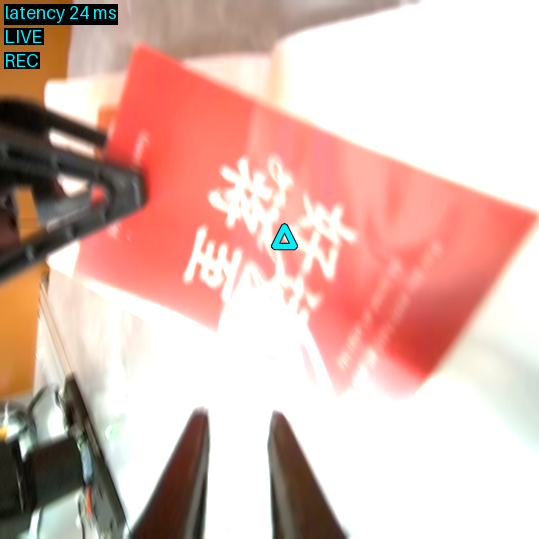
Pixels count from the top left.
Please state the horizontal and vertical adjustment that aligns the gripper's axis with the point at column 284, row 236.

2cm to the right, 3cm up

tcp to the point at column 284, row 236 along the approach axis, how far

5cm

